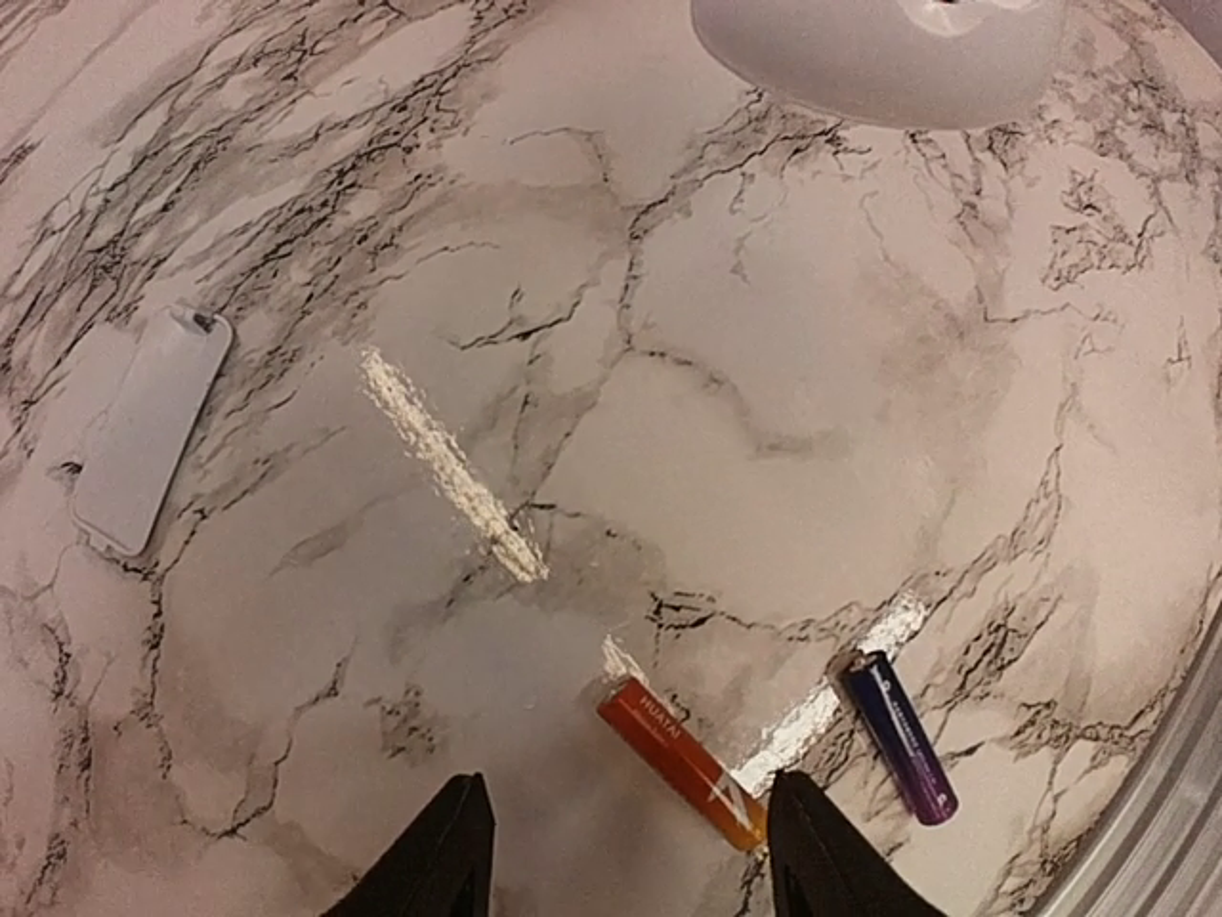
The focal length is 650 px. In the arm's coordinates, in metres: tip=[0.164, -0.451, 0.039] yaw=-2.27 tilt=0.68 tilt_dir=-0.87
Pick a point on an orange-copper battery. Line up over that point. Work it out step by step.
Orange-copper battery: at (642, 721)
Going straight down, the gripper lands at: (612, 770)
Offset right in the picture ≈ 0.005 m
Offset up in the picture ≈ 0.012 m
Picture right, in the arm's axes = (cos(yaw), sin(yaw)) = (cos(-2.27), sin(-2.27)) = (-0.644, -0.765)
Picture up, in the arm's axes = (-sin(yaw), cos(yaw)) = (0.765, -0.644)
Move = offset right × picture right + offset up × picture up = 0.005 × (-0.644, -0.765) + 0.012 × (0.765, -0.644) = (0.006, -0.012) m
Goal = tip + move = (0.164, -0.451) + (0.006, -0.012) = (0.170, -0.463) m
Distance to move = √(0.006² + (-0.012)²) = 0.013 m
Lined up to begin with (within 0.02 m)? 0.013 < 0.02, so yes
